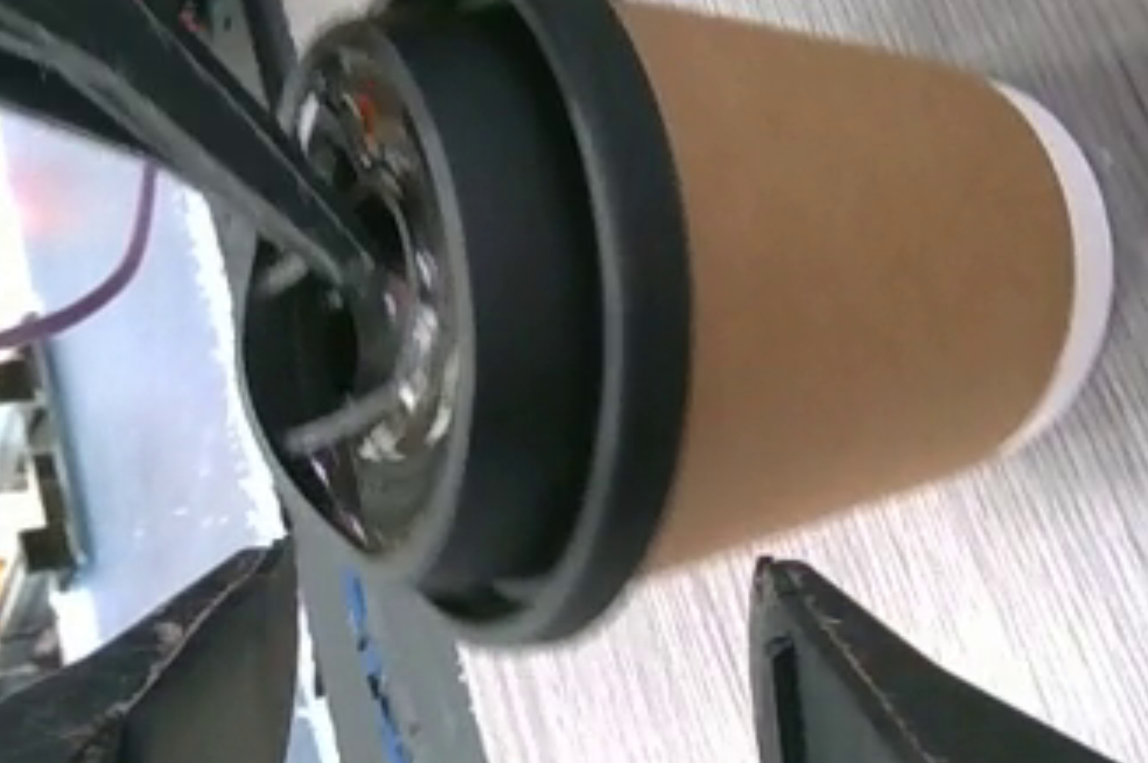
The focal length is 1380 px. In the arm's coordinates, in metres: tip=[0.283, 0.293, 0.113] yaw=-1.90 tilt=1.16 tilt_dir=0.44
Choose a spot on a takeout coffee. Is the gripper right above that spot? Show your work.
Takeout coffee: pixel (817, 302)
Where the gripper would land: (554, 581)
Error right in the image: about 0.009 m
Error up in the image: about 0.030 m
Image right, in the arm's axes = (cos(yaw), sin(yaw)) = (cos(-1.90), sin(-1.90)) = (-0.323, -0.946)
Image up, in the arm's axes = (-sin(yaw), cos(yaw)) = (0.946, -0.323)
Move = error right * image right + error up * image up = 0.009 * (-0.323, -0.946) + 0.030 * (0.946, -0.323) = (0.025, -0.018) m
Goal = tip + move = (0.283, 0.293) + (0.025, -0.018) = (0.308, 0.275) m
Distance to move = sqrt(0.025^2 + (-0.018)^2) = 0.031 m
Lined up (within 0.02 m)? 0.031 >= 0.02, so no
